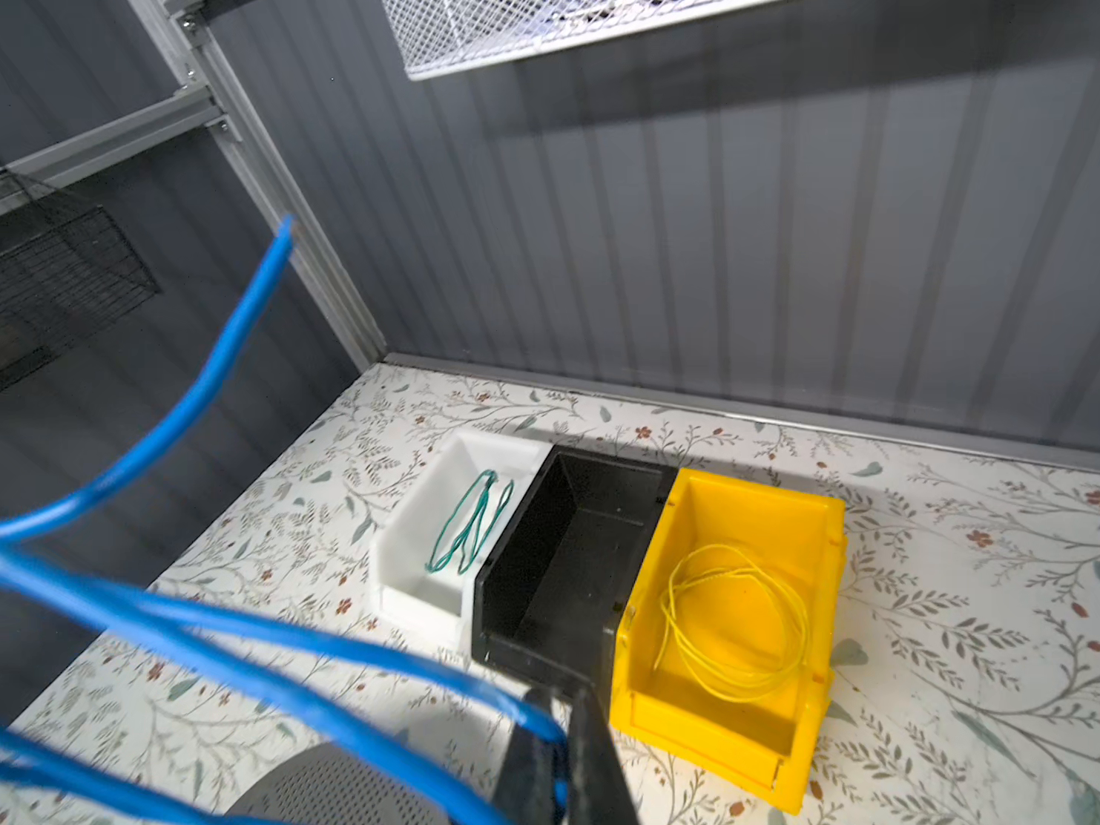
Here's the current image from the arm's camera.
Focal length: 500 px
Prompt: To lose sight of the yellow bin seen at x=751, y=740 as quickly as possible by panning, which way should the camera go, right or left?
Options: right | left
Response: left

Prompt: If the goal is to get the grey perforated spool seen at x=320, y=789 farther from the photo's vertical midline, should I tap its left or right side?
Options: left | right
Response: right

